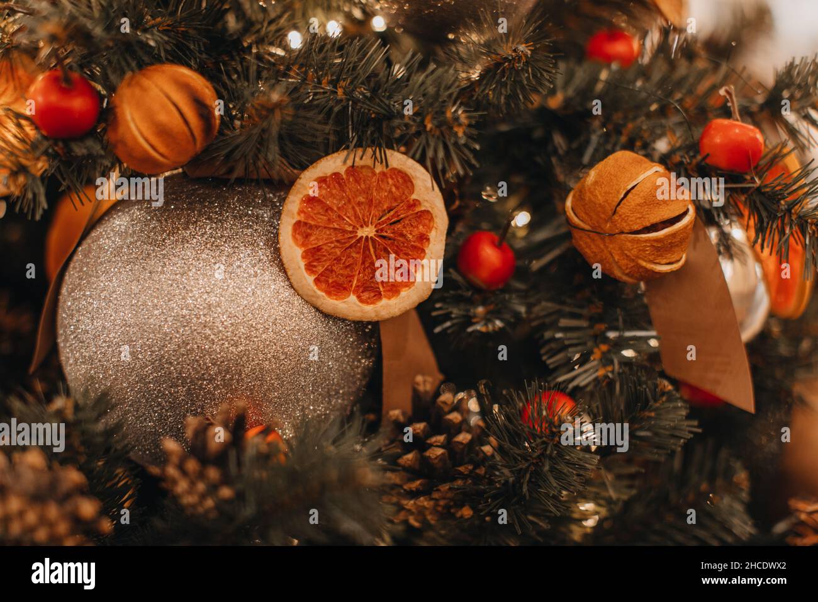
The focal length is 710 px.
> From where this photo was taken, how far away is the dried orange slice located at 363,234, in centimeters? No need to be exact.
30
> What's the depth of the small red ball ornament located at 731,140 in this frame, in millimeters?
289
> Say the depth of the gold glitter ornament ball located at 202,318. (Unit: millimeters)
286
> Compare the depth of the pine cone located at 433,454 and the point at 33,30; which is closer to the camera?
point at 33,30
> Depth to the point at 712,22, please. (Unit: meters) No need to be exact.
0.36
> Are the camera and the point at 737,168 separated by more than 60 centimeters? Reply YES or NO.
NO
